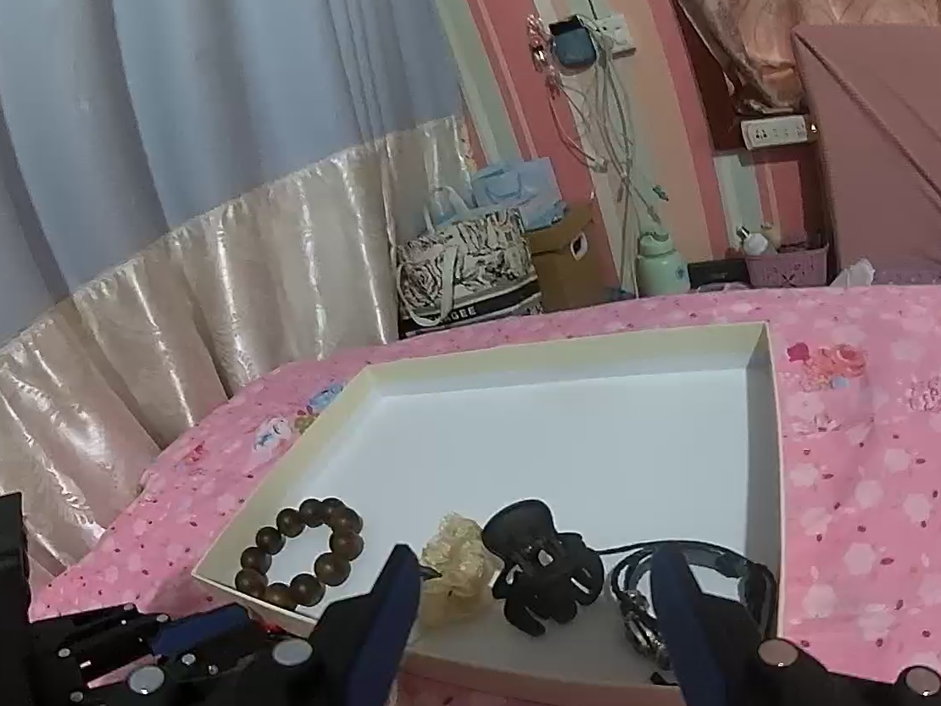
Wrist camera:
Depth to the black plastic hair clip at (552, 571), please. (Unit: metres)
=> 0.19
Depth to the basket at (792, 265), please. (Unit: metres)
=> 0.98
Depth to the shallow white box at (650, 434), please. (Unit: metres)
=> 0.30
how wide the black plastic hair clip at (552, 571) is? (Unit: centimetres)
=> 5
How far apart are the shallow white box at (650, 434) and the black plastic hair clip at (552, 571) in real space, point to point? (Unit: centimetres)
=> 14
